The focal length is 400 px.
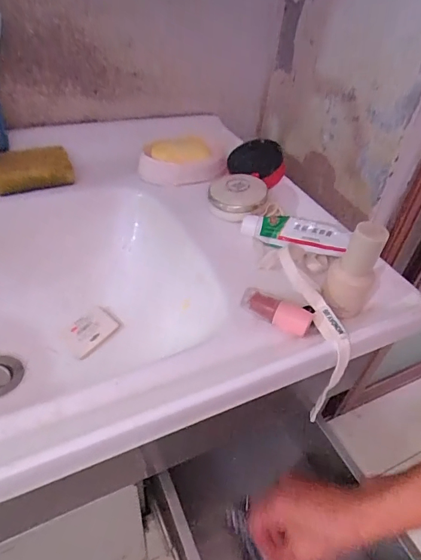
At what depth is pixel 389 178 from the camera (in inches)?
18.91

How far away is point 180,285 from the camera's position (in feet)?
1.530

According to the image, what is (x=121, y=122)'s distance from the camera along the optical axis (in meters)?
0.553

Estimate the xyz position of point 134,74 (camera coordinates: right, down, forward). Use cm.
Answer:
(-10.3, -27.9, 54.0)

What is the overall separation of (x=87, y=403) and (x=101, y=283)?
0.248 meters

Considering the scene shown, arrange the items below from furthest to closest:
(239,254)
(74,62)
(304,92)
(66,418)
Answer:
(304,92)
(74,62)
(239,254)
(66,418)

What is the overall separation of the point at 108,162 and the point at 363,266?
35.2cm

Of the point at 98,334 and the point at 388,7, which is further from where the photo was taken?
the point at 388,7

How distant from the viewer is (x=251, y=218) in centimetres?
45.4

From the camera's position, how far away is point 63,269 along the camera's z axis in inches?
20.28

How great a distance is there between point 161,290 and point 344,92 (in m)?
0.333

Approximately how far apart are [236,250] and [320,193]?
0.199 metres

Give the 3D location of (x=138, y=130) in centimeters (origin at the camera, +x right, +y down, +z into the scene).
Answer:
(-10.0, -20.8, 55.2)

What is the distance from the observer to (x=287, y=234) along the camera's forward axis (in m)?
0.443

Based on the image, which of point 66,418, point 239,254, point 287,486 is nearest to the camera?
point 66,418

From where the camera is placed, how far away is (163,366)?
12.79 inches

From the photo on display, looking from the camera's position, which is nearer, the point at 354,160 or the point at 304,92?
the point at 354,160

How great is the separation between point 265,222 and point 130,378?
23.1 cm

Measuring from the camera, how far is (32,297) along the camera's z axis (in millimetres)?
503

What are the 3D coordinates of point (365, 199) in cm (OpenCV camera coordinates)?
(20.2, -10.5, 51.8)

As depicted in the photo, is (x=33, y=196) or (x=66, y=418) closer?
(x=66, y=418)

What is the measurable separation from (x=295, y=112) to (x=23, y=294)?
1.521ft

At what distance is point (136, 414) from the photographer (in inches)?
10.82
